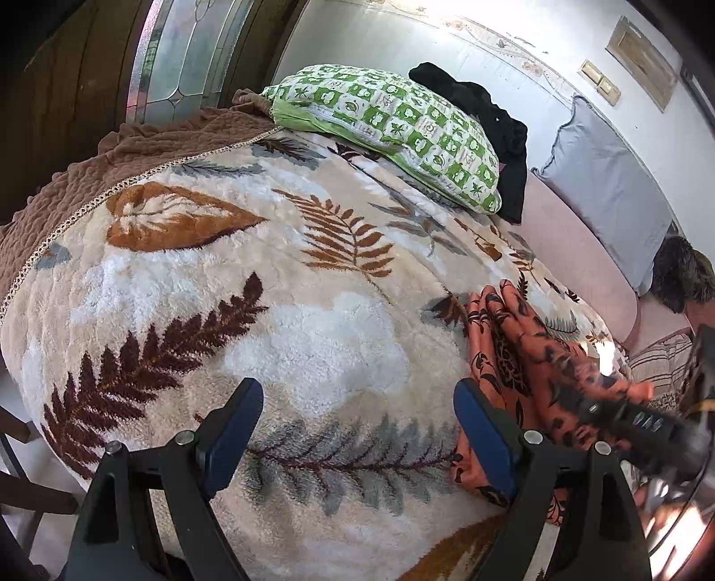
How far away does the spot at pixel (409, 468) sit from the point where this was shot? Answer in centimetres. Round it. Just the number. 15
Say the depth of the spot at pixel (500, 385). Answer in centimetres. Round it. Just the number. 22
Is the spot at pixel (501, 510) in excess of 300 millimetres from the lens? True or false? false
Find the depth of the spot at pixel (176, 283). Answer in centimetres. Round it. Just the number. 16
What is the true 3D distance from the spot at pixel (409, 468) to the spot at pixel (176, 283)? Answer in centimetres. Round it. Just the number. 20
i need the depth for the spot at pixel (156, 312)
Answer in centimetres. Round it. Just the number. 14
